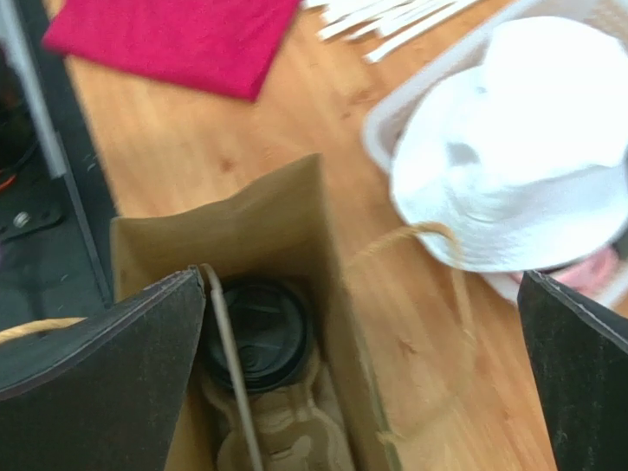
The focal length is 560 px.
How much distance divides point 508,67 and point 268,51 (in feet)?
0.983

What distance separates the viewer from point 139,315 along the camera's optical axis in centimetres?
11.4

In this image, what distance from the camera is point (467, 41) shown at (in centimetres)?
53.8

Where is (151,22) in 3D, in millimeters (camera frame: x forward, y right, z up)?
(641, -182, 242)

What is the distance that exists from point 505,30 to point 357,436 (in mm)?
357

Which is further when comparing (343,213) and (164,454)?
(343,213)

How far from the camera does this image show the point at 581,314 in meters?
0.105

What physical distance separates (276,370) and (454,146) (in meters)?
0.220

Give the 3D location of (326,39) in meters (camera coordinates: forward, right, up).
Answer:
(0.658, 0.017, 0.233)

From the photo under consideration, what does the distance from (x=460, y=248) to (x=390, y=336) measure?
14.7 cm

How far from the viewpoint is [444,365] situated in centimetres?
53.0

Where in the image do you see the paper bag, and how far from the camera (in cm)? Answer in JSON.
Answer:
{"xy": [245, 216], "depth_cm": 34.4}

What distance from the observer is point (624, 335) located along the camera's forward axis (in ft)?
0.304

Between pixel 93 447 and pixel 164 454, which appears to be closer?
pixel 93 447

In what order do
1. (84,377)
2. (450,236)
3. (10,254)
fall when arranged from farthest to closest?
(10,254) > (450,236) > (84,377)

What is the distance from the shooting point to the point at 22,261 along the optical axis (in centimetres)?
55.5

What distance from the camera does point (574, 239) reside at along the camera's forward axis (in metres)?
0.427

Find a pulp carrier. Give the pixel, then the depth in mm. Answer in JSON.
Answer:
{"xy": [291, 461], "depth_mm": 481}

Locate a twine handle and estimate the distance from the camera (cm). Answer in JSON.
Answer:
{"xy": [459, 286], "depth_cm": 55.3}

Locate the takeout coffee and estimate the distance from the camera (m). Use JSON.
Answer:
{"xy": [259, 329], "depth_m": 0.443}

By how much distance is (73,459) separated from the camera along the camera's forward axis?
0.293 ft
